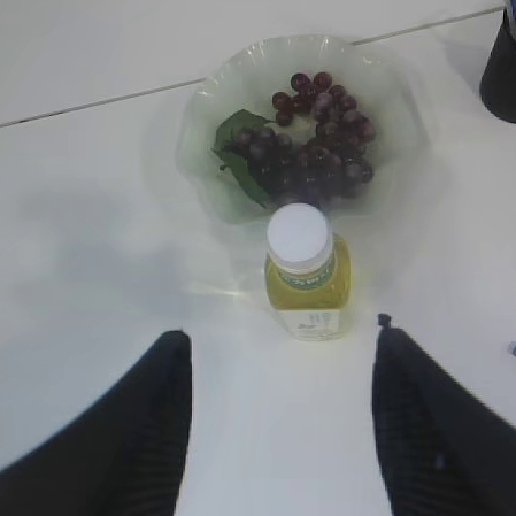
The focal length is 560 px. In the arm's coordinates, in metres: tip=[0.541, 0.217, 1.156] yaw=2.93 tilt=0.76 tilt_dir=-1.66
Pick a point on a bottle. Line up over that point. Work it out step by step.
Bottle: at (307, 266)
Going straight down, the gripper lands at: (329, 433)
Error right in the image ≈ -0.005 m
Error up in the image ≈ 0.087 m
Image right, in the arm's axes = (cos(yaw), sin(yaw)) = (cos(2.93), sin(2.93)) = (-0.978, 0.210)
Image up, in the arm's axes = (-sin(yaw), cos(yaw)) = (-0.210, -0.978)
Move = error right × image right + error up × image up = -0.005 × (-0.978, 0.210) + 0.087 × (-0.210, -0.978) = (-0.013, -0.086) m
Target = tip + move = (0.541, 0.217) + (-0.013, -0.086) = (0.528, 0.131) m
Distance to move = √((-0.013)² + (-0.086)²) = 0.087 m
Lined up to begin with (within 0.02 m)? 0.087 ≥ 0.02, so no
